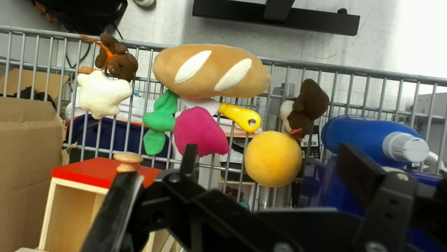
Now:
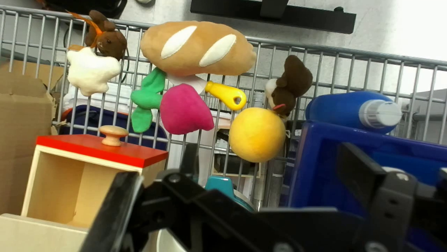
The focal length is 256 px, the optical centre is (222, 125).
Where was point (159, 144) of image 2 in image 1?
[171, 165]
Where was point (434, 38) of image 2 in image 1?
[438, 39]
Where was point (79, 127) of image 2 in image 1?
[90, 149]
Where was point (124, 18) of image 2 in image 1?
[124, 22]
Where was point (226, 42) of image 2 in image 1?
[241, 67]
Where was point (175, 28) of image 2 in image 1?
[189, 53]
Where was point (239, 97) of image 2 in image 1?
[253, 119]
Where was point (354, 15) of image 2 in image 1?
[358, 17]
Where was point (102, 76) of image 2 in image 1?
[114, 99]
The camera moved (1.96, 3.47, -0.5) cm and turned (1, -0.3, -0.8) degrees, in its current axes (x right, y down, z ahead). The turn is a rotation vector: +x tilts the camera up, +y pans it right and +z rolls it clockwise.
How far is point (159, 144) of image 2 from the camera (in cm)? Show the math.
Same point in image 1: (171, 165)
Lens distortion: small
Corrected for the turn = (171, 165) rotated by (-1, 0.3, 0.8) degrees = (172, 169)
Disparity in y = 169 - 144 = 25 px
Pixels from centre = 169 - 125 = 44 px
Depth = (focal length * move down - pixels from centre * move ahead) / disparity = (256 * 3.47 - 44 * (-0.5)) / 25 = (888.32 - (-22)) / 25 = 910.32 / 25 = 36.4 cm
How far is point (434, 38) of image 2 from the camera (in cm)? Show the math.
Same point in image 1: (438, 39)
Lens distortion: small
Corrected for the turn = (438, 39) rotated by (-1, 0.3, 0.8) degrees = (440, 47)
Disparity in y = 47 - 38 = 9 px, too small to triangulate
Depth ≈ 101.9 cm
